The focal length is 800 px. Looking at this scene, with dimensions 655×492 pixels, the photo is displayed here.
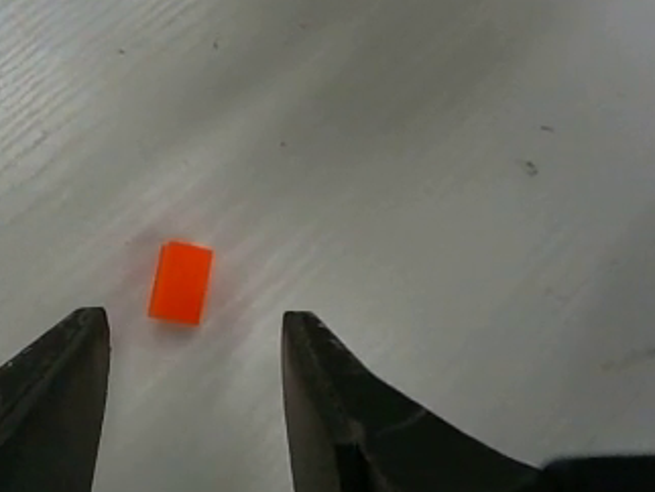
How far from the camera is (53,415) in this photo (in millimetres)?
100

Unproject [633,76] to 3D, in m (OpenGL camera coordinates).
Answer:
(0.076, 0.043, -0.209)

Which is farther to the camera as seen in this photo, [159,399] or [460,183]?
[460,183]

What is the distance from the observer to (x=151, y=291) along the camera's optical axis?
0.17 metres

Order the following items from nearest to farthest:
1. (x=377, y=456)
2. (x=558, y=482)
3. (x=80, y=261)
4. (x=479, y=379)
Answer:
(x=558, y=482) < (x=377, y=456) < (x=80, y=261) < (x=479, y=379)

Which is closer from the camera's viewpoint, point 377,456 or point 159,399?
point 377,456

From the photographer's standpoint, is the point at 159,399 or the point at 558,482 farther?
the point at 159,399

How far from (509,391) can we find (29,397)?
127 millimetres

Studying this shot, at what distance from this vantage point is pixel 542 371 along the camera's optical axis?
19.6 centimetres

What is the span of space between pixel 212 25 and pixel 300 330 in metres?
0.08

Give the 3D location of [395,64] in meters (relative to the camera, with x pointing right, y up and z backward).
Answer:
(0.016, 0.043, -0.191)

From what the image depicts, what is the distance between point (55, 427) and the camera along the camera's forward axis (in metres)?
0.10

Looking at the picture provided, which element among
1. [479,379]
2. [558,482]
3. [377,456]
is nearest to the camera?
[558,482]

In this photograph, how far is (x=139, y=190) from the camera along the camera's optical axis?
0.564ft

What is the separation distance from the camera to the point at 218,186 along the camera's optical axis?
0.18 m

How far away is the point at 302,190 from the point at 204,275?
0.04m

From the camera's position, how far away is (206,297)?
175 mm

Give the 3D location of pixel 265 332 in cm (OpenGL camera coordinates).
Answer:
(-1.4, -1.9, -17.8)

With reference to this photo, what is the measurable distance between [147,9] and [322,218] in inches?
2.42

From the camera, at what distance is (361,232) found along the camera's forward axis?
0.610ft

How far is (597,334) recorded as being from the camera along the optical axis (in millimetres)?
201

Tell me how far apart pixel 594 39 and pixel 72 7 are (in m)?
0.13
